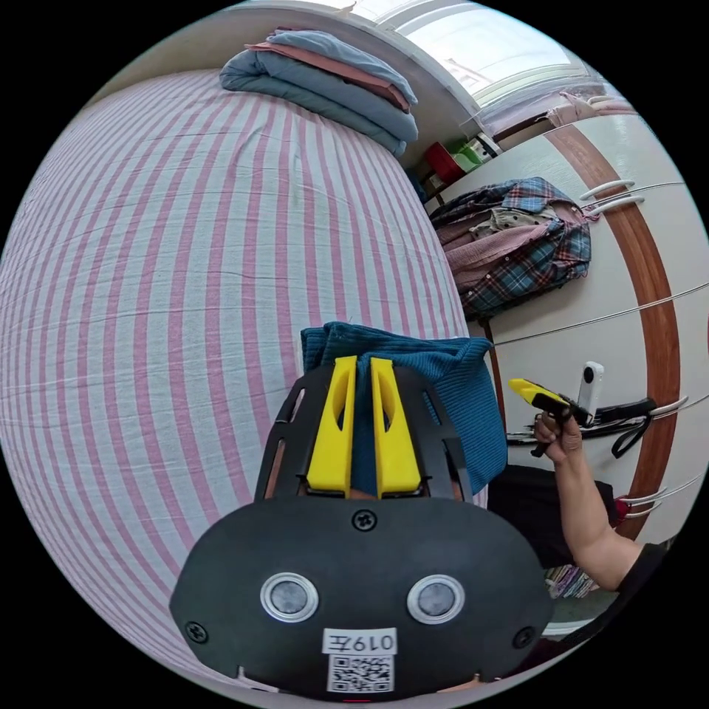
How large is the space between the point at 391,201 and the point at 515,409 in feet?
3.91

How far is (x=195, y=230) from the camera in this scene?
16.8 cm

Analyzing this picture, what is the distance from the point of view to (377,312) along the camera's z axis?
311 millimetres

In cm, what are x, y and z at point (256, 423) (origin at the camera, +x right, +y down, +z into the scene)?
(-10.3, 6.6, 19.0)

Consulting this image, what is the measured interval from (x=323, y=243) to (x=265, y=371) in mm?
197

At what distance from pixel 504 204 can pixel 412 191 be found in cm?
57.9

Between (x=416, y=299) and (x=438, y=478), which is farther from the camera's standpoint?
(x=416, y=299)

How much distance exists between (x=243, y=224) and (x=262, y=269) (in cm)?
7.0

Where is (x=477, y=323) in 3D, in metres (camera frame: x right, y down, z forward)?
(0.709, -0.207, 1.102)

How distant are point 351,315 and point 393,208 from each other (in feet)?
0.99

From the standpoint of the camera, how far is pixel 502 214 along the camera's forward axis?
65.9 centimetres

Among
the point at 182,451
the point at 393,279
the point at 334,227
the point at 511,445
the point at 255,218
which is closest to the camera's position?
the point at 182,451

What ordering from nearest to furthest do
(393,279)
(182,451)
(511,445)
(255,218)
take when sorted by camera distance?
(182,451) < (255,218) < (393,279) < (511,445)

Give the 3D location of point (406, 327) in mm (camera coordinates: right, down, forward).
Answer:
(83, -53, 343)

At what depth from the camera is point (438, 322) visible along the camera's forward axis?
0.40 metres

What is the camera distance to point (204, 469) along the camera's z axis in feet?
0.49

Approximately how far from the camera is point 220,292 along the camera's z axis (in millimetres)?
185

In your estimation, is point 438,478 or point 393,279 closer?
point 438,478

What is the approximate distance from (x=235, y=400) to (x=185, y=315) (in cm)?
10.1

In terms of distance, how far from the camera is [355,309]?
0.950ft

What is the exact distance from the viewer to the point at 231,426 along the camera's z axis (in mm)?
175

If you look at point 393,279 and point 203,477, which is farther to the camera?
point 393,279

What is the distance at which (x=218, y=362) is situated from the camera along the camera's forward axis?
0.18m
